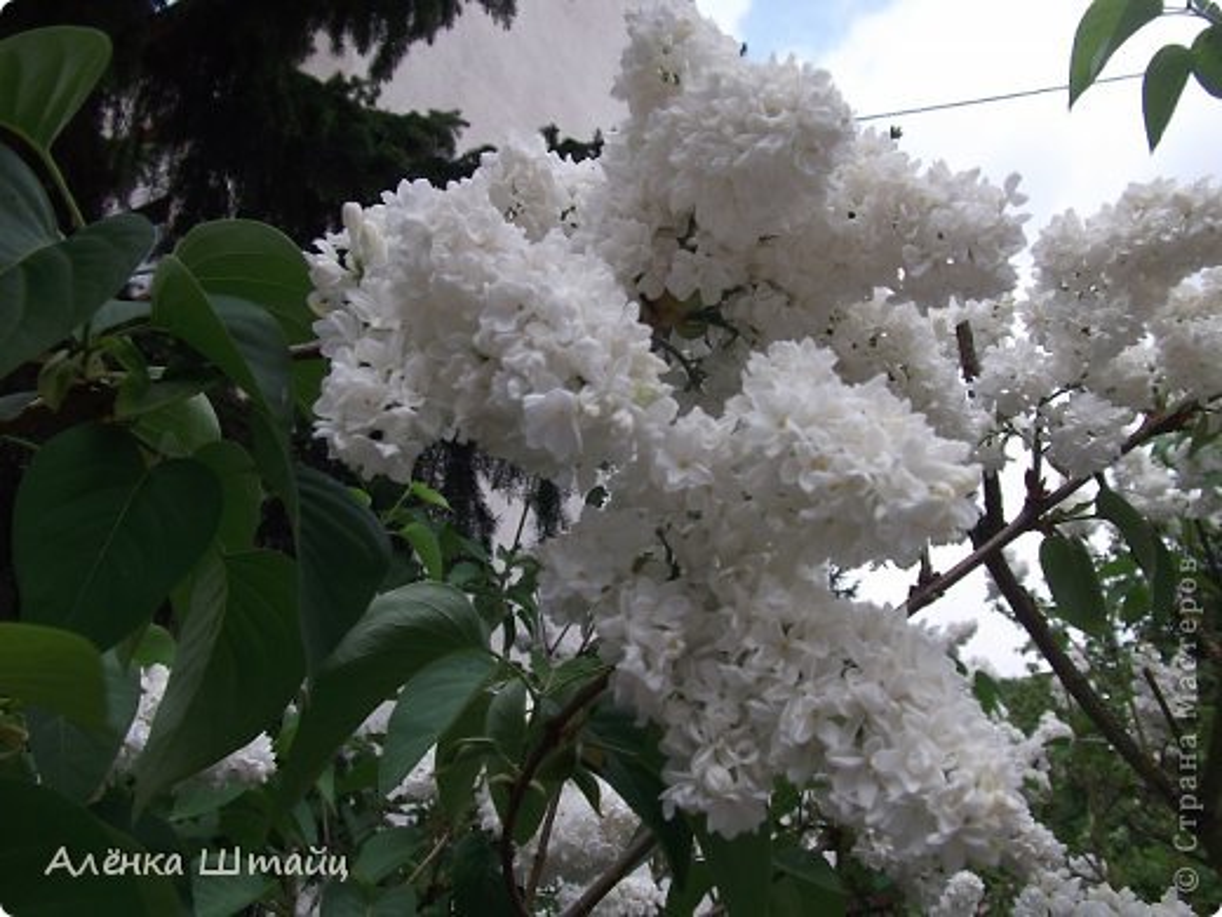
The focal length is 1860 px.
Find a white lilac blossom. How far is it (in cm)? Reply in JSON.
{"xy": [480, 342], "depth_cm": 55.4}
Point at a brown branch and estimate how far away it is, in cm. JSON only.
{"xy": [1046, 633], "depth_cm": 102.8}
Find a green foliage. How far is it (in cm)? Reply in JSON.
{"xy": [106, 532], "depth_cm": 57.0}
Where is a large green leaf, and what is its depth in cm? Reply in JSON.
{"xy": [226, 668], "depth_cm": 61.5}
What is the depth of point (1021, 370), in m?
1.016
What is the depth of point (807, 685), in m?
0.530
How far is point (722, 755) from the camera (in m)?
0.541
